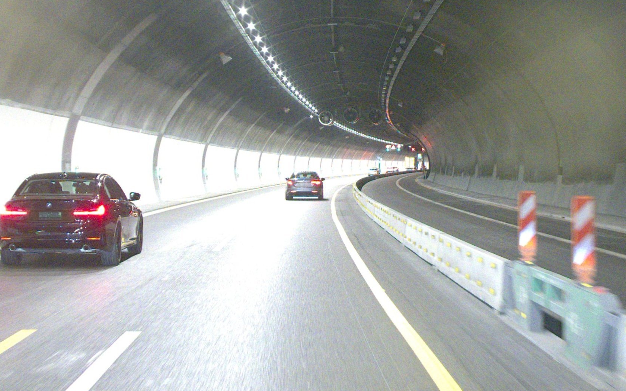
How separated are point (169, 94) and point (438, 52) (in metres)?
16.3

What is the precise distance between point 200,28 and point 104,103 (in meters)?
5.92

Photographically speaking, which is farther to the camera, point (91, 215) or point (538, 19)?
point (538, 19)

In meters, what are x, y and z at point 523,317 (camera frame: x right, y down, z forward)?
(2.10, 1.22, 12.80)

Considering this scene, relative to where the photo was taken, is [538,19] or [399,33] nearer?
[538,19]

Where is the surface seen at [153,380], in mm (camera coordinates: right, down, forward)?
(-1164, 1335, 9267)

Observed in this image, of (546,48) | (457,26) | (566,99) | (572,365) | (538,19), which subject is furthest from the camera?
(457,26)

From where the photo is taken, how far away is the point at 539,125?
179ft

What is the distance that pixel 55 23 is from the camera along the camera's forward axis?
29.0 metres

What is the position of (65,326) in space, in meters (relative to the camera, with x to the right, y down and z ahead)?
(-2.39, 1.26, 12.28)

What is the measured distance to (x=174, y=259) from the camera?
21375mm

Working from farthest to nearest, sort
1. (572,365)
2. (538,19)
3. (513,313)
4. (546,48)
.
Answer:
(546,48) → (538,19) → (513,313) → (572,365)

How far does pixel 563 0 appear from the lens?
116ft

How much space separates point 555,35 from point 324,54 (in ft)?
114

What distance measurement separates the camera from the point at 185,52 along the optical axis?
4726cm

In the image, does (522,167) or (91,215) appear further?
(522,167)

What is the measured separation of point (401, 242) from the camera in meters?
26.5

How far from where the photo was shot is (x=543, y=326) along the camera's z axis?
1175 centimetres

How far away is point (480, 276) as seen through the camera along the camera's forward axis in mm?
15511

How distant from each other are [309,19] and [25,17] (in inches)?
1164

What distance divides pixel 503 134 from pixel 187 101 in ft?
63.8

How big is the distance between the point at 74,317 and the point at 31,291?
2.88m

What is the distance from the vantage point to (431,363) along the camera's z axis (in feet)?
33.3
